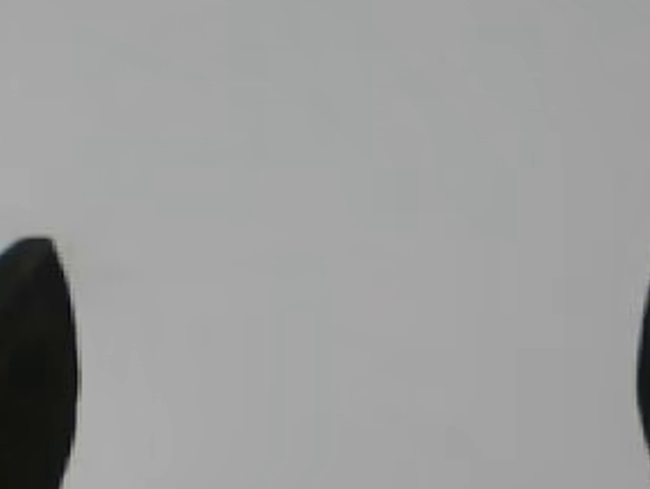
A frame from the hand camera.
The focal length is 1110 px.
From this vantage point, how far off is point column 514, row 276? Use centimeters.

35.0 cm

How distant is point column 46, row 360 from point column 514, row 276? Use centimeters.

25.3 cm

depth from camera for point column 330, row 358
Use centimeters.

33.4 cm

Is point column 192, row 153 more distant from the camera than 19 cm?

yes

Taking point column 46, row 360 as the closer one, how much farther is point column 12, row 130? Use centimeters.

26.0 cm

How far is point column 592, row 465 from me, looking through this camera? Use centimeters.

32.1 cm

